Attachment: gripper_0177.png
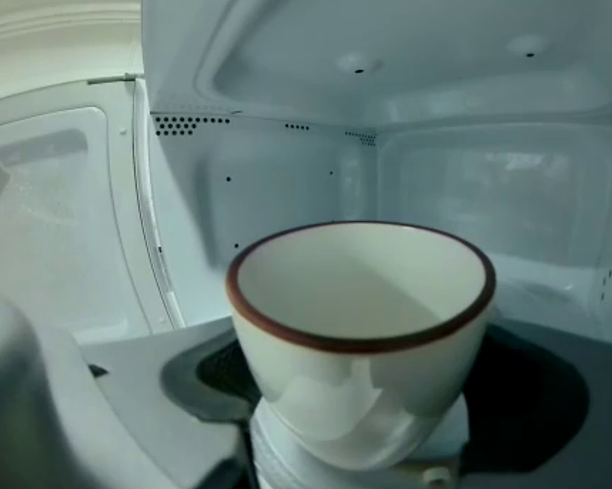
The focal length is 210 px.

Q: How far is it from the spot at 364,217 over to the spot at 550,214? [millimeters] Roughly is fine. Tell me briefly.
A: Estimated: 222 mm.
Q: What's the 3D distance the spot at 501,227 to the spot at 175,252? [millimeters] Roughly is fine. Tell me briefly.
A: Around 298 mm.
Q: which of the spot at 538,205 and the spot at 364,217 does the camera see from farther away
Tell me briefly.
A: The spot at 364,217 lies farther out.
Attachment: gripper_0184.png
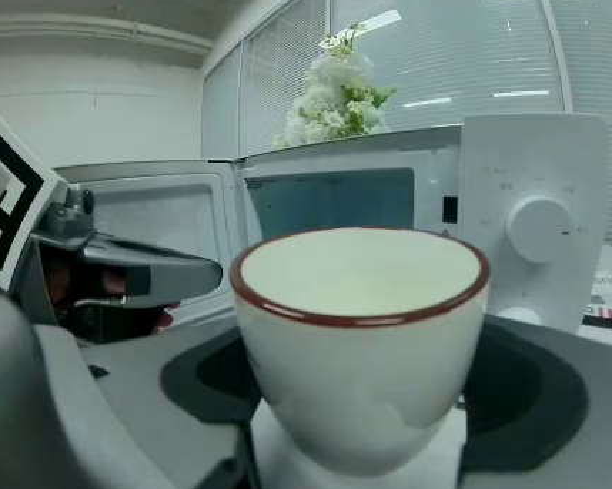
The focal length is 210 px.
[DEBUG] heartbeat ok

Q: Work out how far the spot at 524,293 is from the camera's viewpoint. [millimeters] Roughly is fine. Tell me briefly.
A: Maybe 94 mm.
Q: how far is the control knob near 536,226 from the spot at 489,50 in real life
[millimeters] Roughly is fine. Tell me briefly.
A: Straight line: 916 mm.
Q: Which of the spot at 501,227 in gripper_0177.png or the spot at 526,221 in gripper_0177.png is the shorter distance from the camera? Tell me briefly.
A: The spot at 526,221 in gripper_0177.png is nearer.
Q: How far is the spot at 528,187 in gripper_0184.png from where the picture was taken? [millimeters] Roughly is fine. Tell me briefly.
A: Maybe 78 mm.
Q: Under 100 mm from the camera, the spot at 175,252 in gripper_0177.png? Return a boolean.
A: False
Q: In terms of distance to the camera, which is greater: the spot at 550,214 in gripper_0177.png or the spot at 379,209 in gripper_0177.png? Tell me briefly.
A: It would be the spot at 379,209 in gripper_0177.png.
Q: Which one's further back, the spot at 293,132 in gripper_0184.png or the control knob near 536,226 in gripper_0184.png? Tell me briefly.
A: The spot at 293,132 in gripper_0184.png, I'd say.
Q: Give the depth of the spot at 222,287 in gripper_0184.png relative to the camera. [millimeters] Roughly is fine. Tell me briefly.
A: The camera is 369 mm from the spot at 222,287 in gripper_0184.png.
